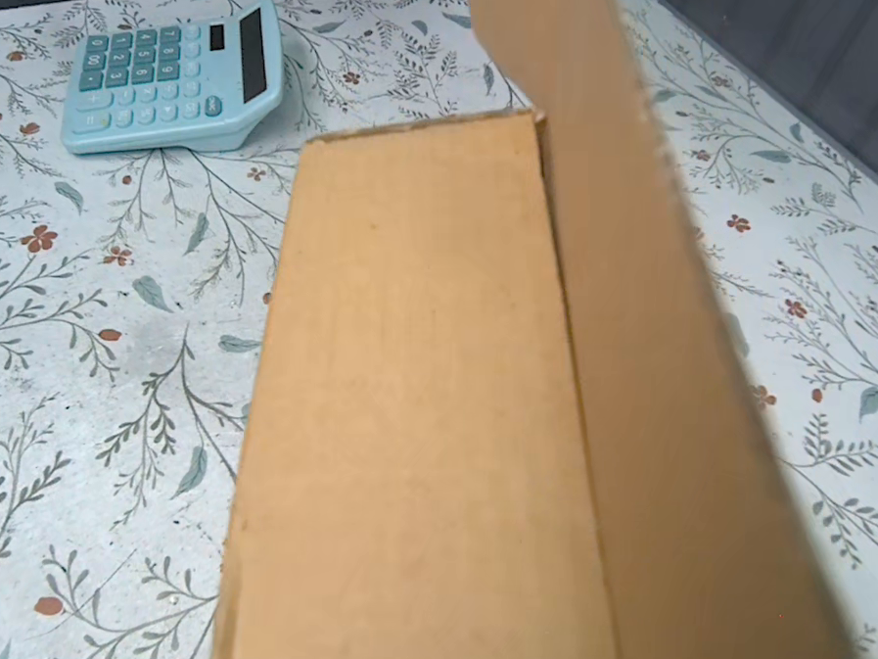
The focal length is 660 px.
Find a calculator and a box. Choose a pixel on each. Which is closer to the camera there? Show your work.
Calculator: at (179, 83), depth ≈ 44.6 cm
Box: at (459, 597), depth ≈ 7.4 cm
Depths: 7.4 < 44.6
Answer: box
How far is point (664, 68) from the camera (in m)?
0.576
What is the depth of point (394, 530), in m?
0.080
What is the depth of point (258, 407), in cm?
9.2
